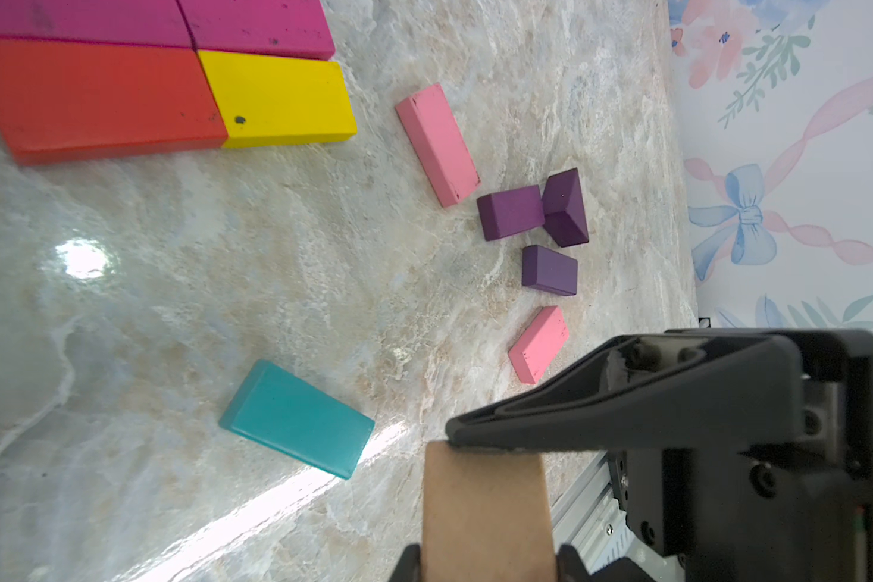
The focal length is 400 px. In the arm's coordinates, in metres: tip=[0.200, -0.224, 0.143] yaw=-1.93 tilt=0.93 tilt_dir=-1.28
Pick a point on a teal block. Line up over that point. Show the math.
Teal block: at (279, 413)
Going straight down, the gripper lands at: (491, 560)
Offset right in the picture: about -0.007 m
Offset up in the picture: about 0.022 m
Picture right, in the arm's axes = (cos(yaw), sin(yaw)) = (cos(-1.93), sin(-1.93)) = (-0.352, -0.936)
Picture up, in the arm's axes = (-sin(yaw), cos(yaw)) = (0.936, -0.352)
Move = offset right * picture right + offset up * picture up = -0.007 * (-0.352, -0.936) + 0.022 * (0.936, -0.352) = (0.023, -0.001) m
Target = tip + move = (0.200, -0.224) + (0.023, -0.001) = (0.223, -0.225) m
Distance to move = sqrt(0.023^2 + (-0.001)^2) = 0.023 m
Lined up to begin with (within 0.02 m)? 0.023 >= 0.02, so no
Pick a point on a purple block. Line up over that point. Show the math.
Purple block: at (565, 217)
Going straight down, the gripper lands at: (491, 560)
Offset right in the picture: about 0.201 m
Offset up in the picture: about 0.146 m
Picture right, in the arm's axes = (cos(yaw), sin(yaw)) = (cos(-1.93), sin(-1.93)) = (-0.352, -0.936)
Picture up, in the arm's axes = (-sin(yaw), cos(yaw)) = (0.936, -0.352)
Move = offset right * picture right + offset up * picture up = 0.201 * (-0.352, -0.936) + 0.146 * (0.936, -0.352) = (0.066, -0.240) m
Target = tip + move = (0.200, -0.224) + (0.066, -0.240) = (0.266, -0.464) m
Distance to move = sqrt(0.066^2 + (-0.240)^2) = 0.249 m
Lined up to begin with (within 0.02 m)? 0.249 >= 0.02, so no
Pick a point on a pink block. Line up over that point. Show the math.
Pink block: at (426, 113)
Going straight down, the gripper lands at: (491, 560)
Offset right in the picture: about 0.068 m (measured in the arm's xy plane; from this camera angle, the point appears left of the landing spot)
Offset up in the picture: about 0.174 m
Picture right, in the arm's axes = (cos(yaw), sin(yaw)) = (cos(-1.93), sin(-1.93)) = (-0.352, -0.936)
Picture up, in the arm's axes = (-sin(yaw), cos(yaw)) = (0.936, -0.352)
Move = offset right * picture right + offset up * picture up = 0.068 * (-0.352, -0.936) + 0.174 * (0.936, -0.352) = (0.139, -0.125) m
Target = tip + move = (0.200, -0.224) + (0.139, -0.125) = (0.339, -0.349) m
Distance to move = sqrt(0.139^2 + (-0.125)^2) = 0.187 m
Lined up to begin with (within 0.02 m)? 0.187 >= 0.02, so no
